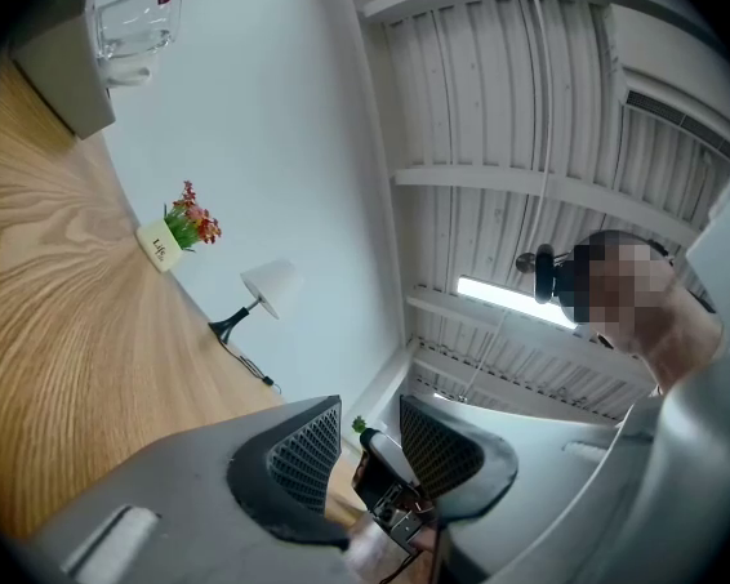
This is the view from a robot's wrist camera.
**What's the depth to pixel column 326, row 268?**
1.66 metres

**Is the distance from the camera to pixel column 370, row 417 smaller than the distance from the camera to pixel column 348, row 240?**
no

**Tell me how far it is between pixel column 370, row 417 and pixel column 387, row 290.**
1.93 metres

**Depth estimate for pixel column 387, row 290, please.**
2.56 metres

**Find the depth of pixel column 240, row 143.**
0.85 metres

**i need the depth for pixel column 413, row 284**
2.89 metres

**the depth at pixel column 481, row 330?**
2.65 metres

